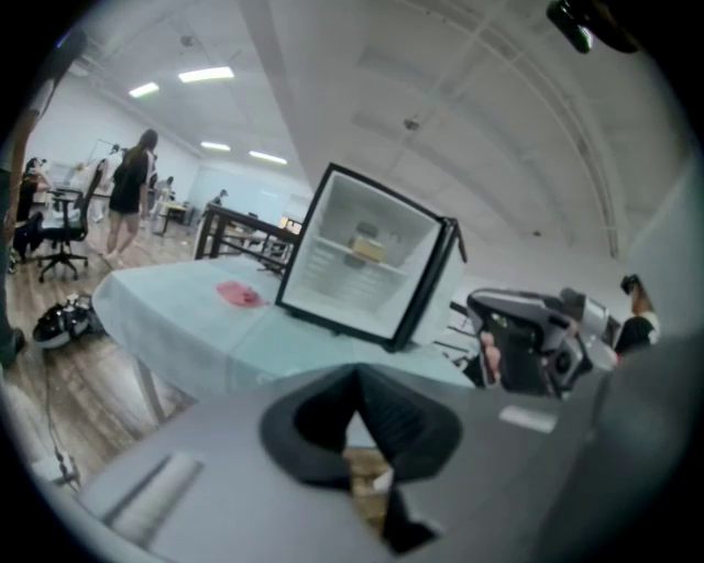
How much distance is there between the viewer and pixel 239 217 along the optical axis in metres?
0.93

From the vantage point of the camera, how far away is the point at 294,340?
0.39 meters

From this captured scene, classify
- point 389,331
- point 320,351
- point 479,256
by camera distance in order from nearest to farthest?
point 320,351, point 389,331, point 479,256

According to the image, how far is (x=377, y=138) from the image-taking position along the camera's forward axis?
1.87 meters

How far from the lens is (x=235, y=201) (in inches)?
147.37

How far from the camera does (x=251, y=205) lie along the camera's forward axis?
3.85m

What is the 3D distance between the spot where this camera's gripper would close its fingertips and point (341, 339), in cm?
39.9

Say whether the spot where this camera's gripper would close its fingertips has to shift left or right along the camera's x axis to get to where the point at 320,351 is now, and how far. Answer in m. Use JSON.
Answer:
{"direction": "left", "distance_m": 0.091}

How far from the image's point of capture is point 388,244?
677 millimetres

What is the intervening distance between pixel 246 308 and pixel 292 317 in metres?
0.14

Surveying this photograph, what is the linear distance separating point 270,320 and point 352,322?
0.25 meters

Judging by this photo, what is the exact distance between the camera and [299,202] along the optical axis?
414.5 centimetres

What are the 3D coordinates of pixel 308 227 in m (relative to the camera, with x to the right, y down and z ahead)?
(-0.127, -0.152, 0.439)

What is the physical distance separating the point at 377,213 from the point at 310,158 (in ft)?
7.11

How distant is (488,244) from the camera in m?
3.56

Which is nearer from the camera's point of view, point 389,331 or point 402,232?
point 389,331

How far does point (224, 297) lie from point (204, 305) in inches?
3.13

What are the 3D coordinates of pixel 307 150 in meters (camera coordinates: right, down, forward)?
(-0.626, -1.766, 1.832)

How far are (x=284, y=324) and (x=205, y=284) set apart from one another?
0.30 meters

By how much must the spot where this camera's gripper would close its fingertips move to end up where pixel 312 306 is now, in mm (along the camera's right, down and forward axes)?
(-138, 25, 398)

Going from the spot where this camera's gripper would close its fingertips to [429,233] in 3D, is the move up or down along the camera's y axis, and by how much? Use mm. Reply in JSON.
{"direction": "up", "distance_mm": 213}

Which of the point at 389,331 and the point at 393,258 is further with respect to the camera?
the point at 393,258

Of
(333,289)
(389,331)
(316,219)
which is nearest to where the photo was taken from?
(316,219)

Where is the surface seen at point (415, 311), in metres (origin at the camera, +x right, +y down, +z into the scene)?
(0.187, 0.093, 0.486)

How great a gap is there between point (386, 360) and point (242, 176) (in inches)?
217.85

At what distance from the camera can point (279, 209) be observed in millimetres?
4030
